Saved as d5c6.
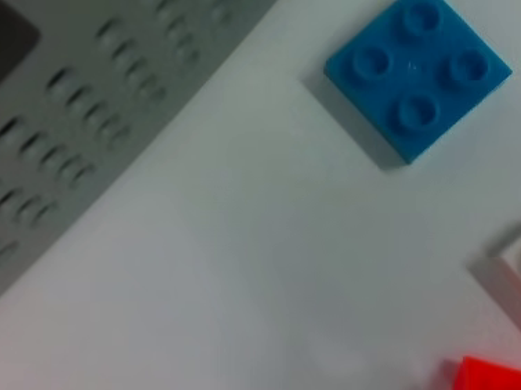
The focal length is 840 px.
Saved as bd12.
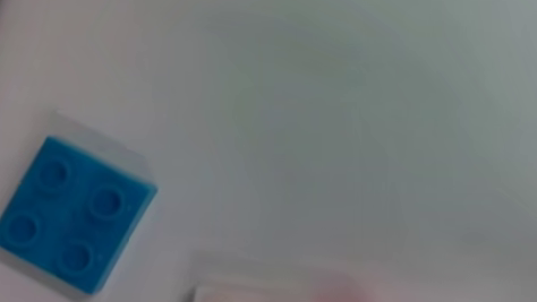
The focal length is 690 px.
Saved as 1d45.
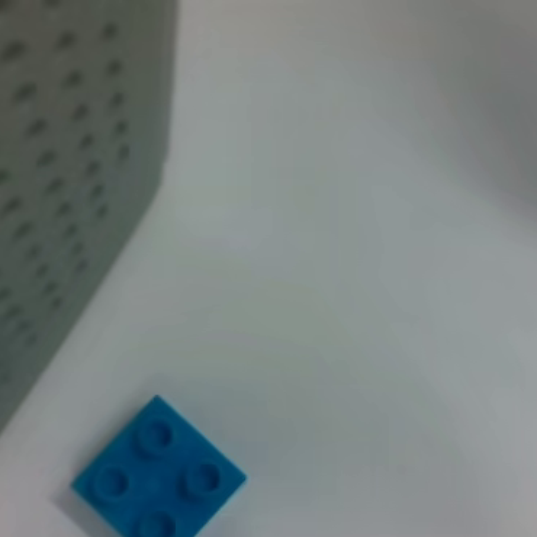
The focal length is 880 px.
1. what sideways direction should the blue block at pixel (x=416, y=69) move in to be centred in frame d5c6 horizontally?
left
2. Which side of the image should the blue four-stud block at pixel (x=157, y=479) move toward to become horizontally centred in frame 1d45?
right
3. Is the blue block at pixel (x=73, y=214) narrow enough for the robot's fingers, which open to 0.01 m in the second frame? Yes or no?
no
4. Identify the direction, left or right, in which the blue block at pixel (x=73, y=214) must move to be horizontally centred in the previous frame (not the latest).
right
